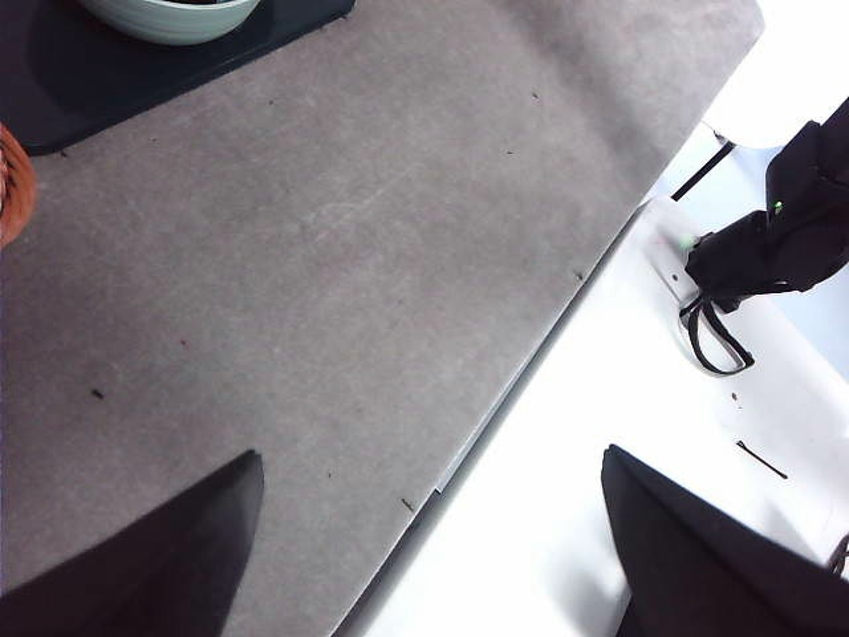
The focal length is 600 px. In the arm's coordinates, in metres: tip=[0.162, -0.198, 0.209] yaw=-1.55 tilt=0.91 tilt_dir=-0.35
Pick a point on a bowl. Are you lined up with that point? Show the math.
Bowl: at (154, 20)
Going straight down, the gripper lands at: (259, 556)
Error right in the picture ≈ -0.094 m
Error up in the picture ≈ 0.238 m
Picture right, in the arm's axes = (cos(yaw), sin(yaw)) = (cos(-1.55), sin(-1.55)) = (0.021, -1.000)
Picture up, in the arm's axes = (-sin(yaw), cos(yaw)) = (1.000, 0.021)
Move = error right × picture right + error up × picture up = -0.094 × (0.021, -1.000) + 0.238 × (1.000, 0.021) = (0.236, 0.099) m
Target = tip + move = (0.162, -0.198) + (0.236, 0.099) = (0.398, -0.099) m
Distance to move = √(0.236² + 0.099²) = 0.256 m
Lined up (within 0.02 m)? 0.256 ≥ 0.02, so no
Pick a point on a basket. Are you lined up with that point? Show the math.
Basket: at (16, 169)
Going straight down, the gripper lands at: (259, 556)
Error right in the picture ≈ -0.120 m
Error up in the picture ≈ 0.124 m
Picture right, in the arm's axes = (cos(yaw), sin(yaw)) = (cos(-1.55), sin(-1.55)) = (0.021, -1.000)
Picture up, in the arm's axes = (-sin(yaw), cos(yaw)) = (1.000, 0.021)
Move = error right × picture right + error up × picture up = -0.120 × (0.021, -1.000) + 0.124 × (1.000, 0.021) = (0.121, 0.123) m
Target = tip + move = (0.162, -0.198) + (0.121, 0.123) = (0.283, -0.075) m
Distance to move = √(0.121² + 0.123²) = 0.173 m
Lined up (within 0.02 m)? 0.173 ≥ 0.02, so no
